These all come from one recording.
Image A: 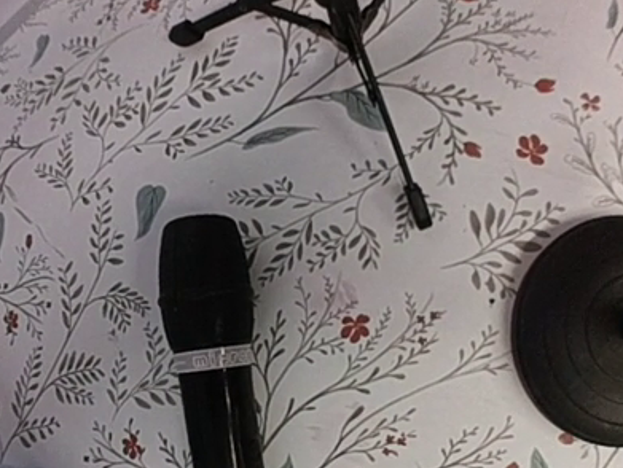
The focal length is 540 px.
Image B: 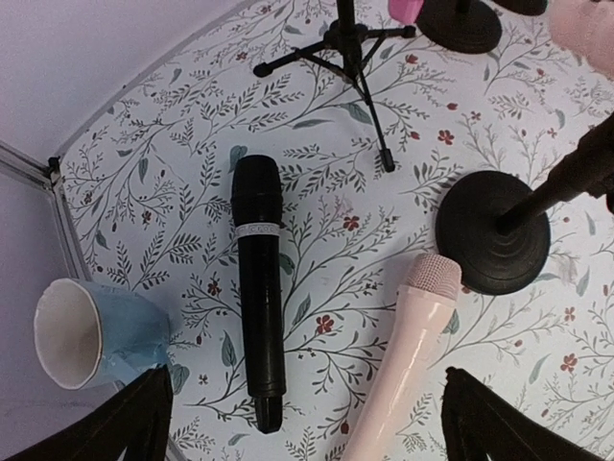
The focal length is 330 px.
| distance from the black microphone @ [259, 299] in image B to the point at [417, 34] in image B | 342 mm. |
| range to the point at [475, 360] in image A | 244 mm. |
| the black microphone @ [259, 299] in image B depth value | 251 mm. |
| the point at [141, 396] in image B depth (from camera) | 75 mm. |
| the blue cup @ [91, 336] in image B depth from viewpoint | 235 mm. |
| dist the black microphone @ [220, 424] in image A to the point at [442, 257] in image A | 131 mm. |
